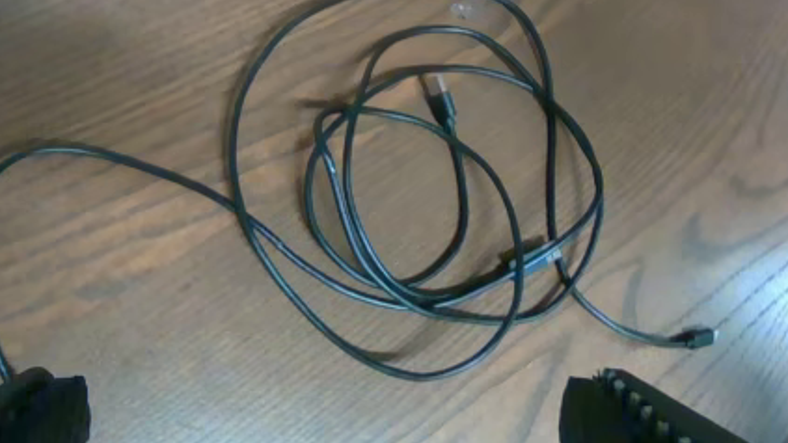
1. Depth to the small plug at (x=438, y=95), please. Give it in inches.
15.8 inches
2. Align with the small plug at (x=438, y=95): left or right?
right
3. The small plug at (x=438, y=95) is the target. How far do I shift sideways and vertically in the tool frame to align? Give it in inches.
right: 2.9 inches; down: 1.9 inches
